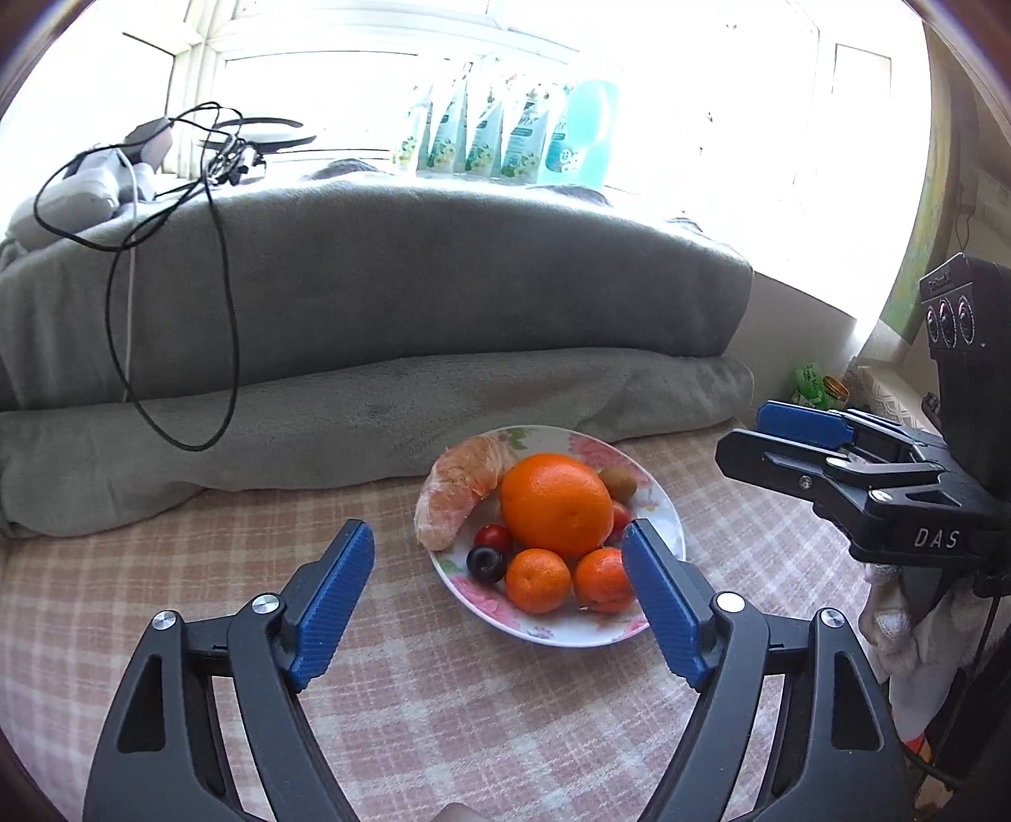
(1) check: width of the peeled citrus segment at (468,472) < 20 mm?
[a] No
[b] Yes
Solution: a
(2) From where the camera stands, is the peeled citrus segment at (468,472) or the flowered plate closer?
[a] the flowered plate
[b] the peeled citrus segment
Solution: a
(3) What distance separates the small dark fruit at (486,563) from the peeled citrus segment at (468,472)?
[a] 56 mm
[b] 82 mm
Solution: a
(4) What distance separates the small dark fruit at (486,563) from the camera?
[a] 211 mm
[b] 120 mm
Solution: a
